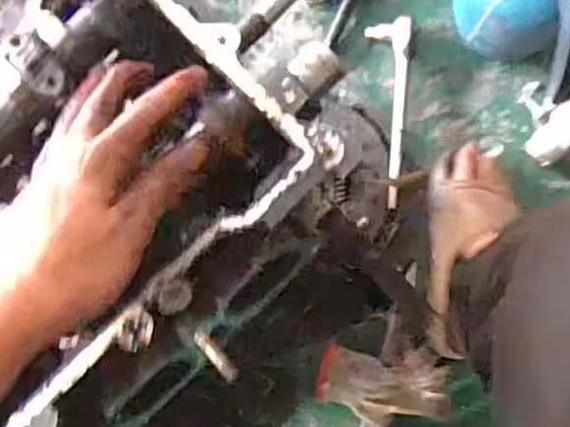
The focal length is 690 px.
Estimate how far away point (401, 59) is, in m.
0.855
